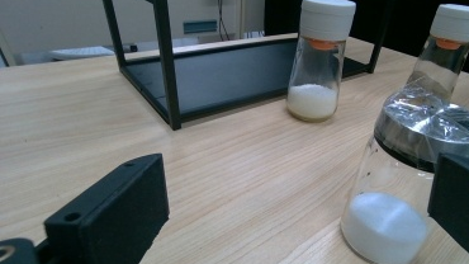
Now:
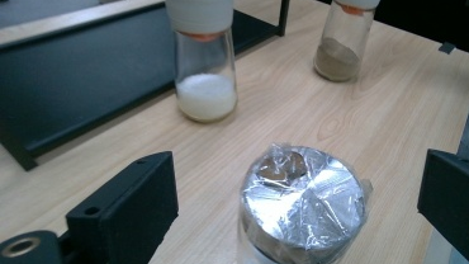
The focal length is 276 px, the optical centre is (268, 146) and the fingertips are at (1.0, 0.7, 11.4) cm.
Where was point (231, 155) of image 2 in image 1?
[330, 146]
